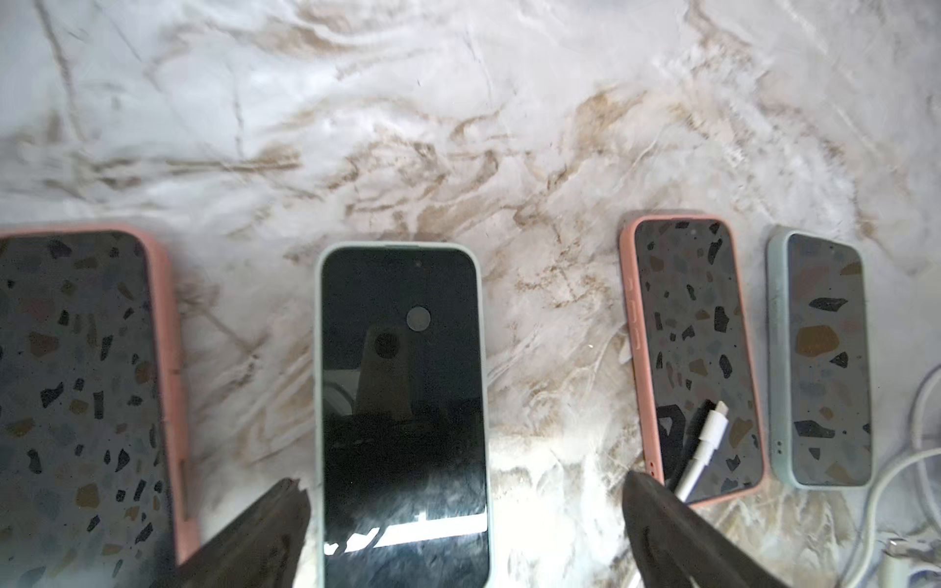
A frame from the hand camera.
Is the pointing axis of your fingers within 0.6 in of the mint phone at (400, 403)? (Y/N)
N.

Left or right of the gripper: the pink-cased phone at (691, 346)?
Right.

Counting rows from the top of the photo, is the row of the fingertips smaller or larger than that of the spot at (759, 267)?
Larger.

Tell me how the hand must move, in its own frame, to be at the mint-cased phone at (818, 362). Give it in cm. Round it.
Right by 22 cm, then down by 3 cm, then forward by 11 cm.

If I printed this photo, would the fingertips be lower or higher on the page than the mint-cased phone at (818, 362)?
Lower.

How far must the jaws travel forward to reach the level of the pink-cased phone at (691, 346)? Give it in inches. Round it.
4 in.

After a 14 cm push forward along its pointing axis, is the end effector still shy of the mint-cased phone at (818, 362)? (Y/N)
N.

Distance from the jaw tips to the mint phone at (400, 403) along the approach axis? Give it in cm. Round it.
5 cm.

